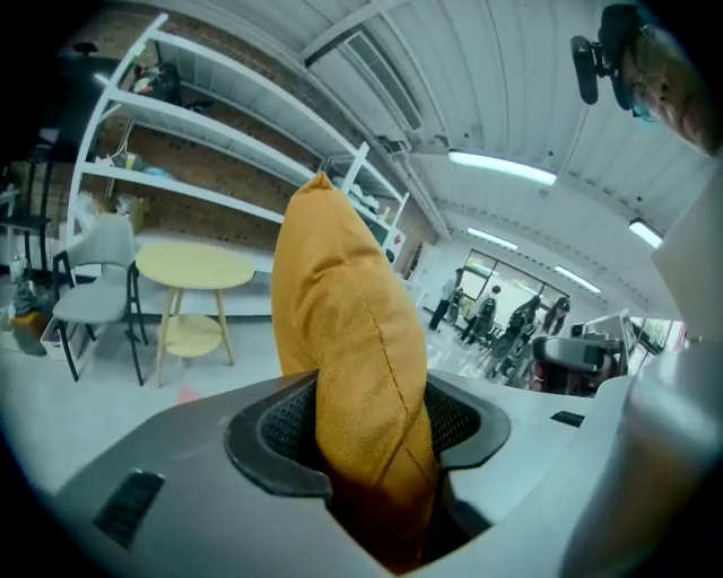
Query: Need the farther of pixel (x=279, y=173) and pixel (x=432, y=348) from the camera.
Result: pixel (x=432, y=348)
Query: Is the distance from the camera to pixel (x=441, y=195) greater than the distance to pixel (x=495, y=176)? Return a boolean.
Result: True
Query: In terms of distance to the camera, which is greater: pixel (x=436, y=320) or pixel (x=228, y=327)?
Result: pixel (x=436, y=320)
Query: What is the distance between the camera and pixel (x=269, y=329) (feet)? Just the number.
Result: 5.1
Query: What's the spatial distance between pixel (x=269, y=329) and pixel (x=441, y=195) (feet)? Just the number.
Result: 13.8
